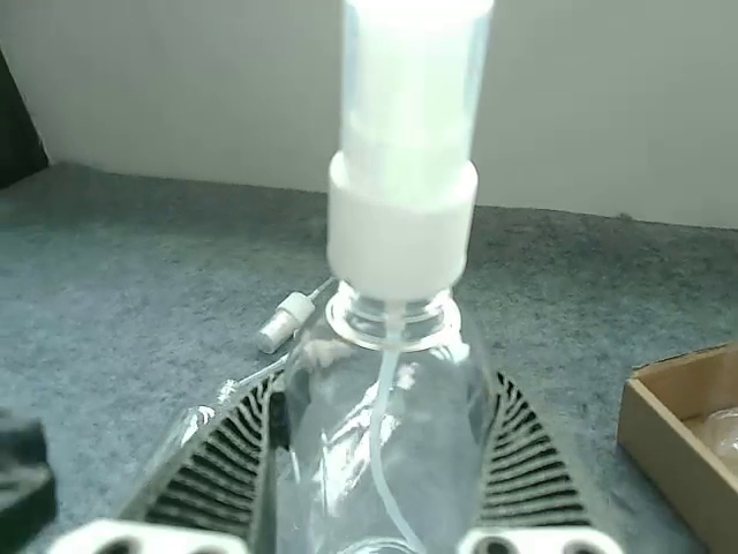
So how far away from us is the point at (x=287, y=236) in this picture? Reply in plain English.
The range from the camera to the point at (x=287, y=236) is 18.3 in.
Compare the depth of the point at (x=61, y=376) and the point at (x=317, y=137). Which is farther? Reply in plain English.
Between the point at (x=61, y=376) and the point at (x=317, y=137), the object deeper in the scene is the point at (x=317, y=137).
Pick the nearer of the point at (x=625, y=90) and the point at (x=201, y=207). Reply in plain English.
Between the point at (x=625, y=90) and the point at (x=201, y=207), the one more in the foreground is the point at (x=625, y=90).
Compute the depth of the point at (x=269, y=339) in camera coordinates. Reply in plain English.
The estimated depth of the point at (x=269, y=339) from the camera is 12.8 in.
how far is it the point at (x=39, y=113) to the point at (x=287, y=236)
Reply in plain English.
The straight-line distance between the point at (x=39, y=113) and the point at (x=287, y=236) is 16.8 in.
What's the range from the camera to the point at (x=39, y=113)? Reply in plain English.
Relative to the camera, the point at (x=39, y=113) sits at a depth of 25.6 in.
how far is it the point at (x=61, y=376) to the point at (x=317, y=137)
Reply in plain English.
Measured point to point, the point at (x=61, y=376) and the point at (x=317, y=137) are 11.8 in apart.
Checking: how far is the point at (x=201, y=207) from the point at (x=269, y=339)? Reply in plain English.
The estimated distance from the point at (x=269, y=339) to the point at (x=201, y=207) is 10.4 in.
